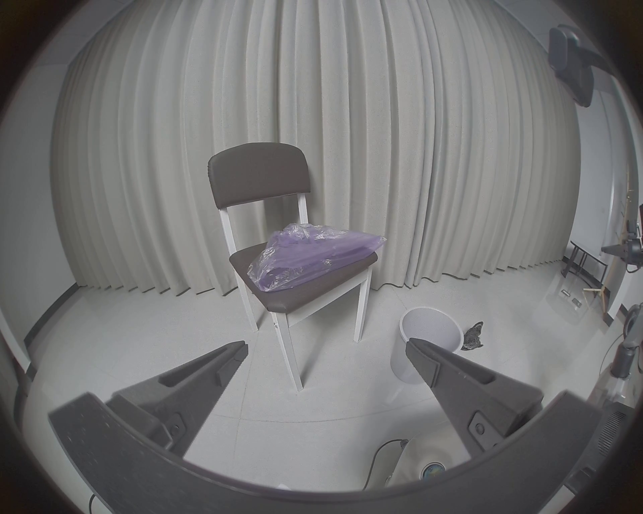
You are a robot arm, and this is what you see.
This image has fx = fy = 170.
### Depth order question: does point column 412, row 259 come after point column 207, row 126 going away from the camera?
Yes

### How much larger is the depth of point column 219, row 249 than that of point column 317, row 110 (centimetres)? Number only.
26.0

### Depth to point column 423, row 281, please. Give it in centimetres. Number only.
113.0

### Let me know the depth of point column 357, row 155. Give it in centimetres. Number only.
75.4

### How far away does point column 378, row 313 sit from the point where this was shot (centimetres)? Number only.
89.3

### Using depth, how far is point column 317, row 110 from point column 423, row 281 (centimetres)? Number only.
124.1

